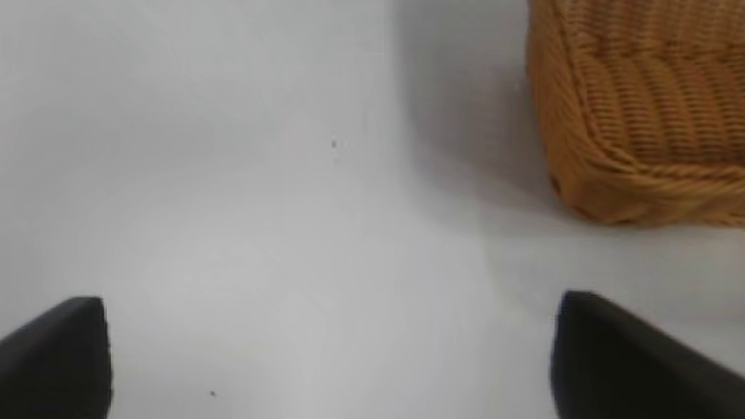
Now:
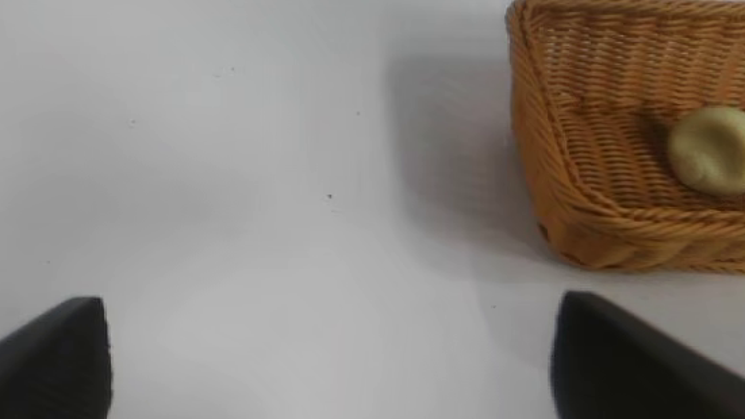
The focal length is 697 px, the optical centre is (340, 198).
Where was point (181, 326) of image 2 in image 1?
[177, 278]
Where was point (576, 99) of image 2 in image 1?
[595, 40]
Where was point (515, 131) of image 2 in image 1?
[529, 75]
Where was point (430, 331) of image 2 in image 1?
[434, 287]
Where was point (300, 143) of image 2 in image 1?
[302, 84]
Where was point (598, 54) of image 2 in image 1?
out of view
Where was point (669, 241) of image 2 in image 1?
[688, 199]
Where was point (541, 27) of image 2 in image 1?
out of view
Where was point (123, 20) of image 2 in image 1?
out of view
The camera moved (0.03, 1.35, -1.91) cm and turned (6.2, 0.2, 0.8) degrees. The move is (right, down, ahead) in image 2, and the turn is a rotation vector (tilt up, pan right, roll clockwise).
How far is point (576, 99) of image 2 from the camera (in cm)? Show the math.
Match in image 1: (595, 40)
Lens distortion: small
Corrected for the turn = (595, 40) rotated by (-6.2, -0.2, -0.8) degrees = (586, 114)
Parallax in y = 114 - 99 = 15 px
Pixels from centre = 114 - 198 = -84 px
Depth = (focal length * move down - pixels from centre * move ahead) / parallax = (697 * 1.35 - (-84) * (-1.91)) / 15 = (940.95 - 160.44) / 15 = 780.51 / 15 = 52.0 cm
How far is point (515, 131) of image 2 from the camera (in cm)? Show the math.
Match in image 1: (529, 75)
Lens distortion: small
Corrected for the turn = (529, 75) rotated by (-6.2, -0.2, -0.8) degrees = (523, 149)
Parallax in y = 149 - 131 = 18 px
Pixels from centre = 149 - 198 = -49 px
Depth = (focal length * move down - pixels from centre * move ahead) / parallax = (697 * 1.35 - (-49) * (-1.91)) / 18 = (940.95 - 93.59) / 18 = 847.36 / 18 = 47.1 cm
